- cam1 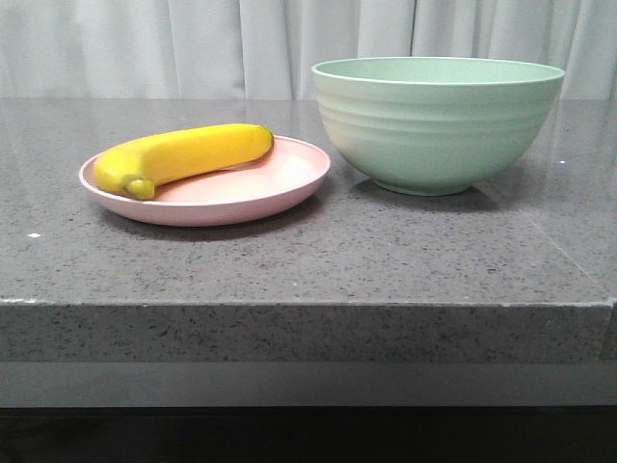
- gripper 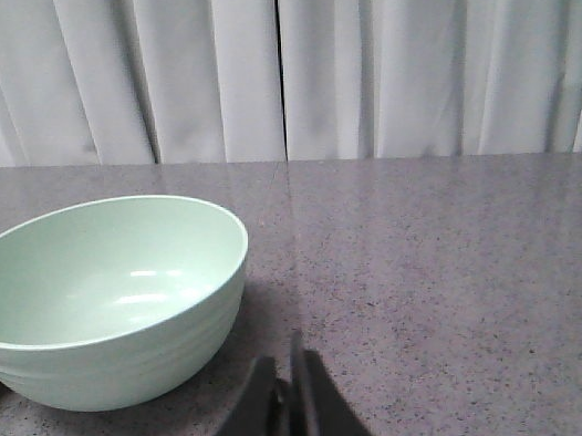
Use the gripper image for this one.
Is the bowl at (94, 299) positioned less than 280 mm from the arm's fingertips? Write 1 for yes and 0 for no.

0

